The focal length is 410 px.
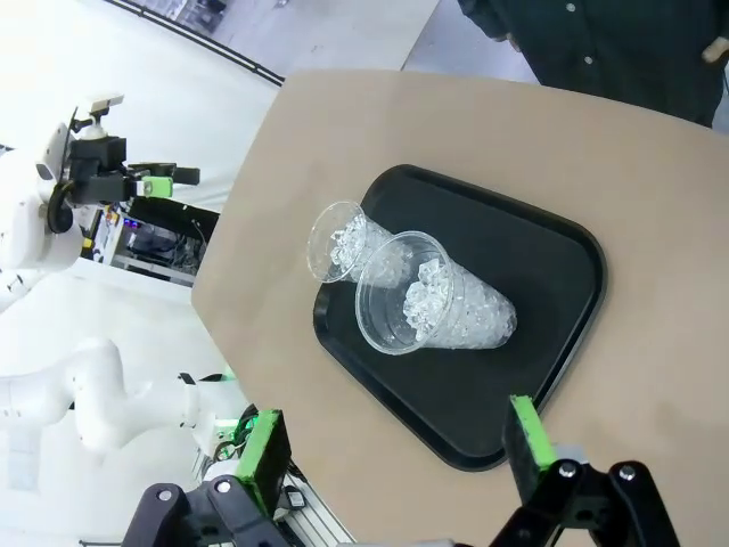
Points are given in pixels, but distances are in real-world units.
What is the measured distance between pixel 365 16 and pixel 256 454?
9.679ft

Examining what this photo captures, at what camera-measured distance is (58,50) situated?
1.369 m

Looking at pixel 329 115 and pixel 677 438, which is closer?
pixel 677 438

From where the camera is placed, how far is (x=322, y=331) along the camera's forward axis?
0.555 meters

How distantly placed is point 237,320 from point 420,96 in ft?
1.648

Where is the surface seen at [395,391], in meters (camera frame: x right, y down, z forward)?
(0.036, 0.121, 0.456)

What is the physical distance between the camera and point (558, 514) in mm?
75

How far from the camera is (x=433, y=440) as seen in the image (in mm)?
399

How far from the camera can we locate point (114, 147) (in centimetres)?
41.6

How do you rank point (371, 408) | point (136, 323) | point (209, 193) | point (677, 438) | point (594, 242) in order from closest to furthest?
point (677, 438) → point (594, 242) → point (371, 408) → point (136, 323) → point (209, 193)

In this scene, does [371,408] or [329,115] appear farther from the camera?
[329,115]

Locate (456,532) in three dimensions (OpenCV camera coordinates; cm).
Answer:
(9.6, 25.8, 36.4)

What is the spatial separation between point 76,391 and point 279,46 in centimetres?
353.3

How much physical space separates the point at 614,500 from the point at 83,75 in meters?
2.360

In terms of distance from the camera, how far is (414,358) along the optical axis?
0.450 meters

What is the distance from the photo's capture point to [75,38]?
1403 mm

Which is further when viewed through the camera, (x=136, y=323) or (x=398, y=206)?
(x=136, y=323)

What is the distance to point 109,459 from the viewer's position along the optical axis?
71.18 inches

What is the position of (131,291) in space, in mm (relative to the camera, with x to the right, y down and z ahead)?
(-999, 20, 1541)

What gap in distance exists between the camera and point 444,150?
0.487 metres

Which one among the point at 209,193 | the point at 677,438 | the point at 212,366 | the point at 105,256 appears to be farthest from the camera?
the point at 105,256

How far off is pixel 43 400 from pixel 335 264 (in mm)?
604

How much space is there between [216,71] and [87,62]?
0.754m
